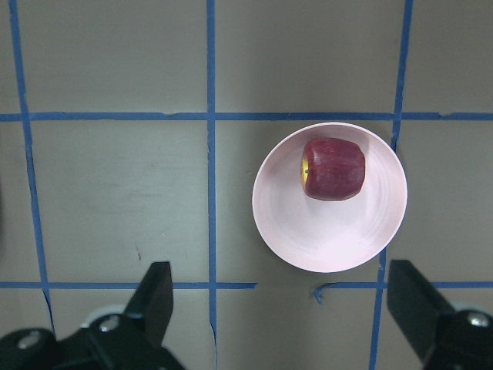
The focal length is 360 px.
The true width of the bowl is 19.5 centimeters.
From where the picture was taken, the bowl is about 48.9 centimeters away.
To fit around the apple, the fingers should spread 7.2 centimeters.
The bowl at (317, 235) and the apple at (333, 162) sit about 13.2 centimeters from each other.
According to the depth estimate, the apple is 39.6 centimeters from the camera.
